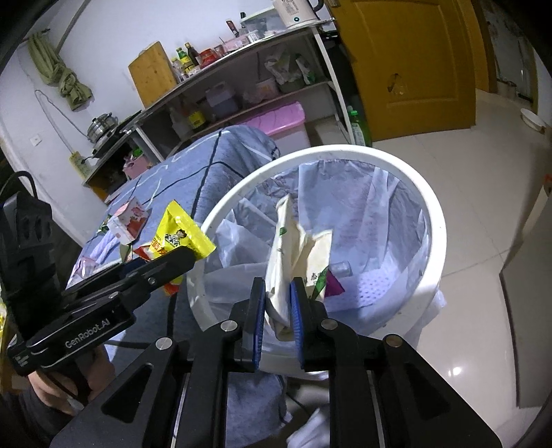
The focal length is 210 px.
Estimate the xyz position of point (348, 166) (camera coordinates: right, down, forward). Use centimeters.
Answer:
(8.8, -7.8, 23.4)

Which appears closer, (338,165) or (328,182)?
(338,165)

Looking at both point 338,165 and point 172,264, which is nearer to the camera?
point 172,264

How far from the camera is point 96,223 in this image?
46.00 inches

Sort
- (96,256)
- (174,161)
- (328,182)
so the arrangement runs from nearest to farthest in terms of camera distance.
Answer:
(328,182)
(96,256)
(174,161)

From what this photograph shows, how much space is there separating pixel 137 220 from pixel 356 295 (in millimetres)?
365

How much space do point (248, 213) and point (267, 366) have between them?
0.198 metres

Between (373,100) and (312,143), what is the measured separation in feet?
1.616

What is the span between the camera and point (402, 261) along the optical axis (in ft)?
0.755

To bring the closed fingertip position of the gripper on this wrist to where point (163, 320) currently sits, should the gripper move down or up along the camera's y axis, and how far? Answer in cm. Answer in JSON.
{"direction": "down", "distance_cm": 5.0}

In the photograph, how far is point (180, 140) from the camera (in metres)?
1.218

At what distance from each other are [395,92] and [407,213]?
104.7 centimetres

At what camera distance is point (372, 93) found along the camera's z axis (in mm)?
823

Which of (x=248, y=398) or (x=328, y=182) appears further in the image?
(x=328, y=182)

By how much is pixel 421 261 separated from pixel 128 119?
4.910 feet

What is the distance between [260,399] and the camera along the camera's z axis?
0.188 m

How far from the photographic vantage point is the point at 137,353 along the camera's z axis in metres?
0.159

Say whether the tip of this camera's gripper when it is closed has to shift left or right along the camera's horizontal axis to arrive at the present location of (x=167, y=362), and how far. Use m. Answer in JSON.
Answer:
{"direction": "left", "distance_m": 0.037}

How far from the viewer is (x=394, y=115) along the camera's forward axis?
2.904ft

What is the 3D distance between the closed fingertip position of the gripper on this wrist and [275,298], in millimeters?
20

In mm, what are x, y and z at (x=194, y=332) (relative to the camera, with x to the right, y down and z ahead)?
(-75, 94, 174)

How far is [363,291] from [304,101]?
1312 mm

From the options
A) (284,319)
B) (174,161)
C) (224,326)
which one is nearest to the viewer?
(224,326)

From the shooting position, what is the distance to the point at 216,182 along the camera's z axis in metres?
0.324

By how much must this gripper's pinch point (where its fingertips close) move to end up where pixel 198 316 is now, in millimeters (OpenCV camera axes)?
(-64, 34, 30)

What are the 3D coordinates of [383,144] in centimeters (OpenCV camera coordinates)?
(61.5, -49.5, 101.1)

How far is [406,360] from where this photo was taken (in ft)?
0.169
